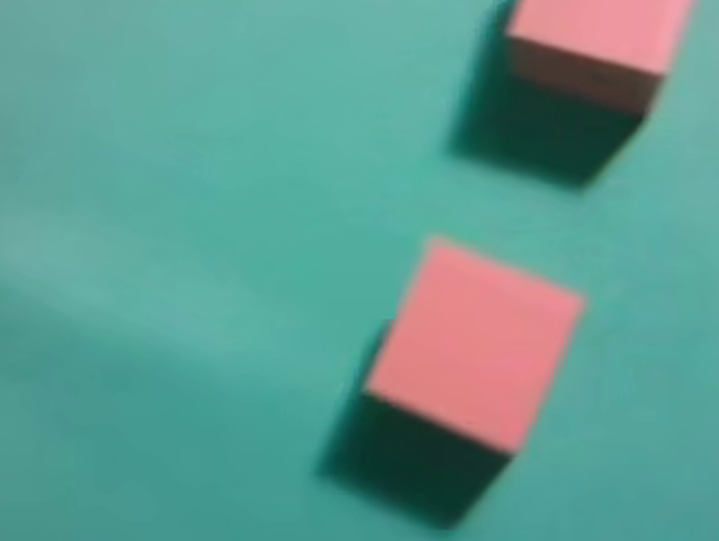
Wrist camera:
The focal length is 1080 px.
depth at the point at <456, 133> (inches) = 8.9
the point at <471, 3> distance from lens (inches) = 9.0
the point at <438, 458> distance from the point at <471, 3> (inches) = 3.8
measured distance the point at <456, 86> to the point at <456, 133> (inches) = 0.4
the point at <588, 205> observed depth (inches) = 8.7
